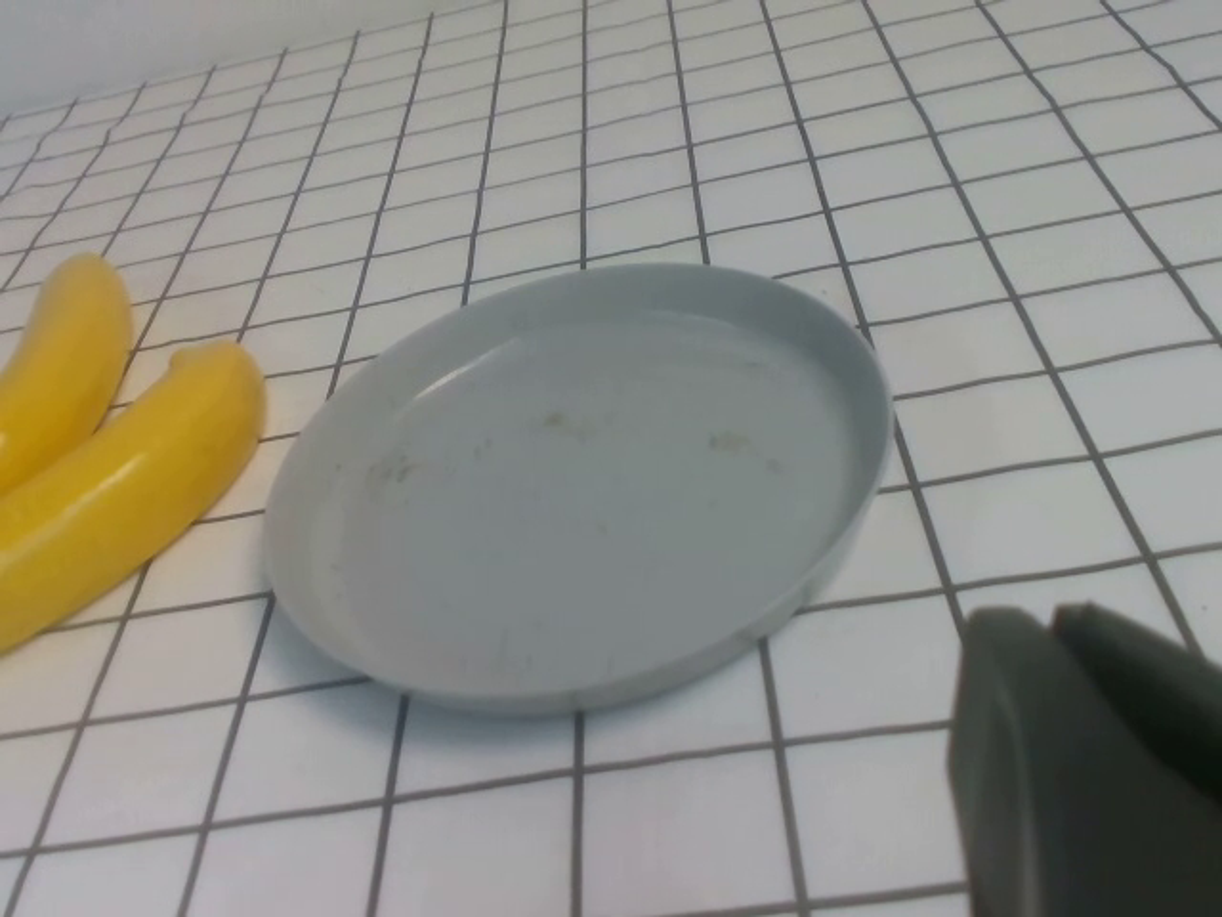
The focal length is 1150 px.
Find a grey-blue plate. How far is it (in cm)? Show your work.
Position in the image: (575, 488)
Edges: (264, 536), (888, 447)
Size in the image = √((888 - 264)² + (536 - 447)²) = 630 px
Actual size ≈ 18.4 cm
Distance = focal length · actual size / size in the image = 1150 · 18.4 / 630 = 33.6 cm
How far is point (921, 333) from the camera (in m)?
0.381
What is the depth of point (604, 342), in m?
0.411
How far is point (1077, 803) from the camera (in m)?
0.080
